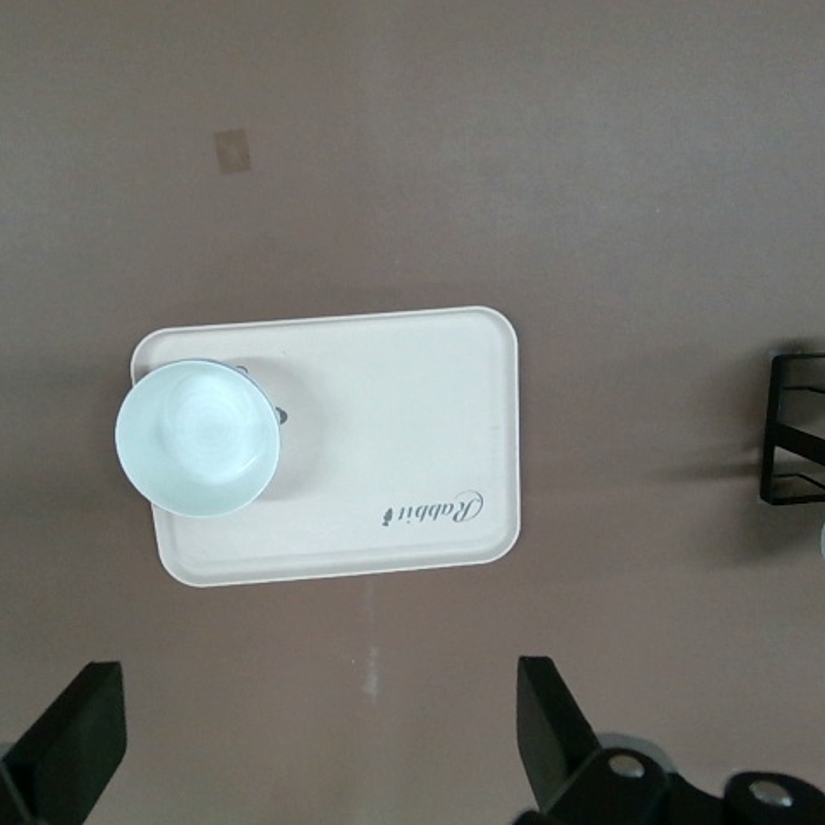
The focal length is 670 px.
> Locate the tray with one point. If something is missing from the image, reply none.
x=378, y=432
